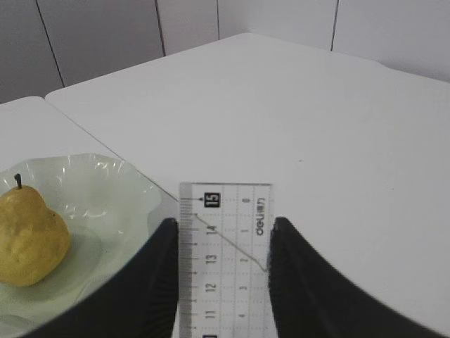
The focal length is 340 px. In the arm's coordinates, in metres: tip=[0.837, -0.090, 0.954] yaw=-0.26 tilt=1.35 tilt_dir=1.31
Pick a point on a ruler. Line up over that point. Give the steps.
Ruler: at (225, 261)
Going straight down, the gripper lands at: (222, 228)
Error right in the picture ≈ 0.001 m
Error up in the picture ≈ -0.009 m
Picture right, in the arm's axes = (cos(yaw), sin(yaw)) = (cos(-0.26), sin(-0.26)) = (0.966, -0.257)
Picture up, in the arm's axes = (-sin(yaw), cos(yaw)) = (0.257, 0.966)
Move = error right × picture right + error up × picture up = 0.001 × (0.966, -0.257) + (-0.009) × (0.257, 0.966) = (-0.001, -0.009) m
New position = tip + move = (0.837, -0.090) + (-0.001, -0.009) = (0.836, -0.099) m
Length of the move = √((-0.001)² + (-0.009)²) = 0.009 m
Lined up before the move (within 0.02 m)? 0.009 < 0.02, so yes
